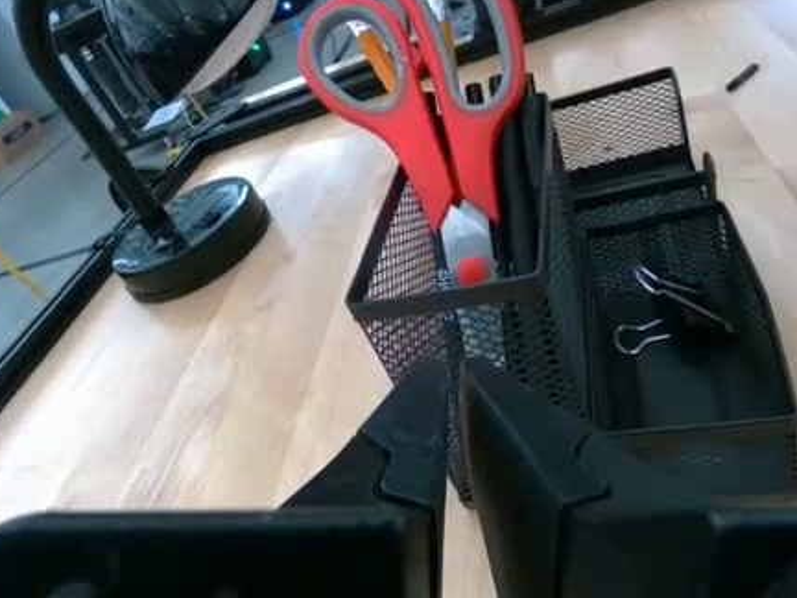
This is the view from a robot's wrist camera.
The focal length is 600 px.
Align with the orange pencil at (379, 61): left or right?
left

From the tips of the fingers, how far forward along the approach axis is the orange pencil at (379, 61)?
roughly 142mm

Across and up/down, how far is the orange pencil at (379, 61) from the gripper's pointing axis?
left by 15mm and up by 53mm

